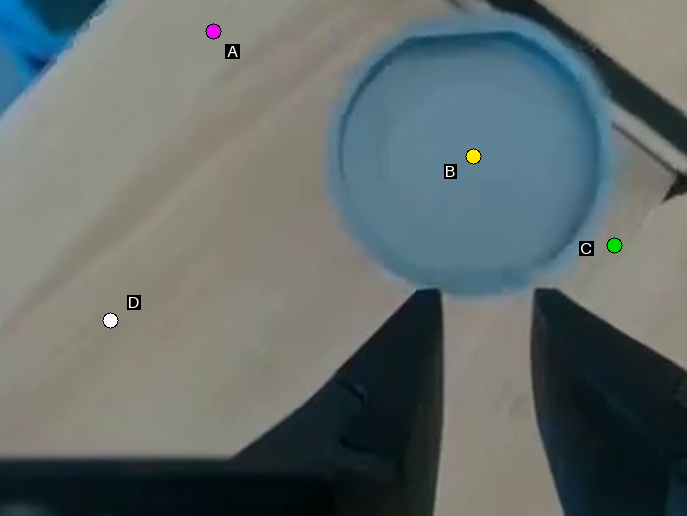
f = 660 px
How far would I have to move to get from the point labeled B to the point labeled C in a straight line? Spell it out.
Ten centimetres.
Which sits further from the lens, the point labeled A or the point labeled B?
The point labeled A.
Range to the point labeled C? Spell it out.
Twenty-two centimetres.
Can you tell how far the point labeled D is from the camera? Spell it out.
Twenty-three centimetres.
